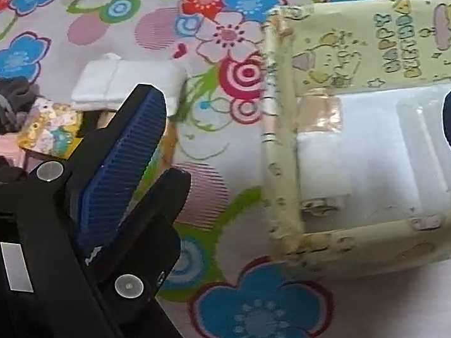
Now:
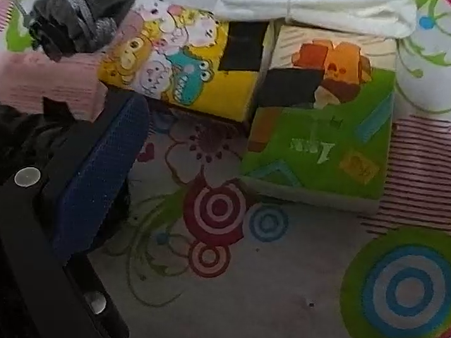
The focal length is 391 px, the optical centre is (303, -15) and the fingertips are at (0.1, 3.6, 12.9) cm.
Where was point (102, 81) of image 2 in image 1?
[20, 146]
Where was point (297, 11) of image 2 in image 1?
[111, 104]
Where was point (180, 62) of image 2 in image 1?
[57, 134]
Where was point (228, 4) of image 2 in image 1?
[77, 102]
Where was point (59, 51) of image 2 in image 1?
out of view
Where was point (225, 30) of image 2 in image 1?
[80, 116]
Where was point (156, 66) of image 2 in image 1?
[46, 136]
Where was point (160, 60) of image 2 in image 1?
[48, 133]
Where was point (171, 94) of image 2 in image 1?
[53, 151]
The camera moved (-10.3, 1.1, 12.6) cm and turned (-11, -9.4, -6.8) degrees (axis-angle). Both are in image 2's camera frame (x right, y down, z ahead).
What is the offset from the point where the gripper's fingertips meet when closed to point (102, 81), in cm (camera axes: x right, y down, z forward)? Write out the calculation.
Same point in image 1: (20, 146)
Lens distortion: too large to triangulate
Depth: about 15.7 cm
Right of the camera: about -9.1 cm
Down from the camera: about 4.4 cm
Offset = (right, down, depth) - fingertips = (-9.1, 4.4, 15.7) - (0.1, 3.6, 12.9) = (-9.2, 0.8, 2.8) cm
Between the fingers? no
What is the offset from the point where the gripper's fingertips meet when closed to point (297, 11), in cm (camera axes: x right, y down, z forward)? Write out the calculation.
Same point in image 1: (111, 104)
Lens distortion: too large to triangulate
Depth: about 16.1 cm
Right of the camera = (x - centre x) * depth / focal length = (297 - 303) * 16.1 / 391 = -0.2 cm
Down from the camera = (y - centre y) * depth / focal length = (11 - (-15)) * 16.1 / 391 = 1.1 cm
Offset = (right, down, depth) - fingertips = (-0.2, 1.1, 16.1) - (0.1, 3.6, 12.9) = (-0.3, -2.5, 3.2) cm
Between the fingers? no
